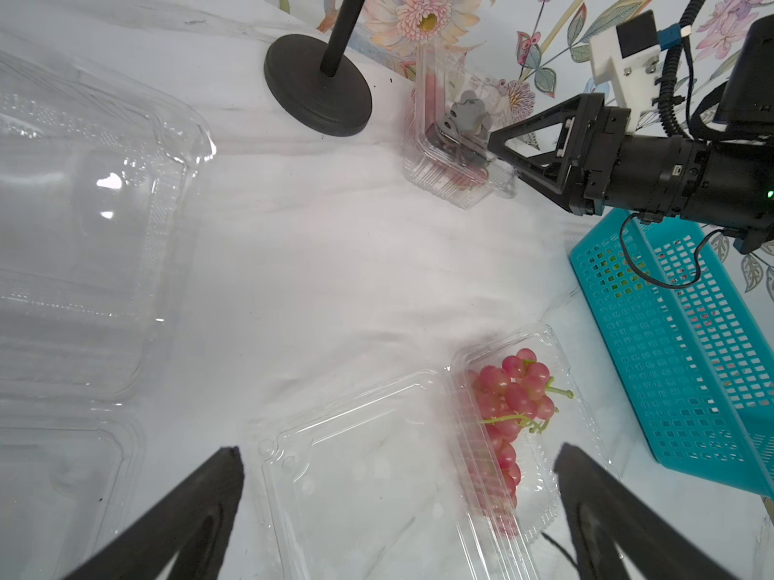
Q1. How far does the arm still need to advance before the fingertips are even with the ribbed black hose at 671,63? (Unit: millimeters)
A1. 227 mm

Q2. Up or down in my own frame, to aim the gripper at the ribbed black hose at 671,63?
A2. up

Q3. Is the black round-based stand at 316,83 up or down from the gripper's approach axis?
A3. up

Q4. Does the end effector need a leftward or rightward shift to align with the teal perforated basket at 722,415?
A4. right

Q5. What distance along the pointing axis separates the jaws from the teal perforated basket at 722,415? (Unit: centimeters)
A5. 16.9 cm

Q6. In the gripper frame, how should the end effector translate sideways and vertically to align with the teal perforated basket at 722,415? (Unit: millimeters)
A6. right by 320 mm / down by 169 mm

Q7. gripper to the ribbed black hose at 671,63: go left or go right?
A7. right

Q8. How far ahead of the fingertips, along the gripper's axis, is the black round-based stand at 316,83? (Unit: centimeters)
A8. 30.0 cm

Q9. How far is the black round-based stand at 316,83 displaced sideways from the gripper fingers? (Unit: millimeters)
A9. left by 82 mm

